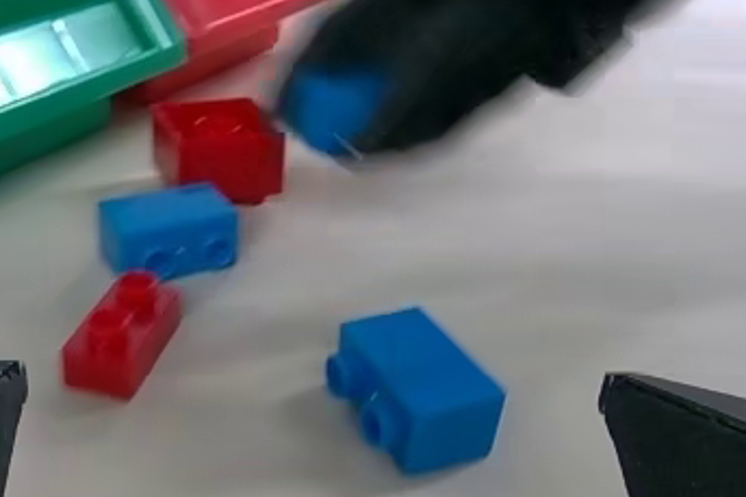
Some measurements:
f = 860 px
how long is the thing, the blue block at x=428, y=406
Answer in cm.
Answer:
Around 3.9 cm.
will need to grip the blue block at x=428, y=406, how wide is it
Answer in cm.
Answer:
Around 2.7 cm.
I'd like to know the width of the red block at x=116, y=346. Answer in cm.
Answer:
Around 1.7 cm.
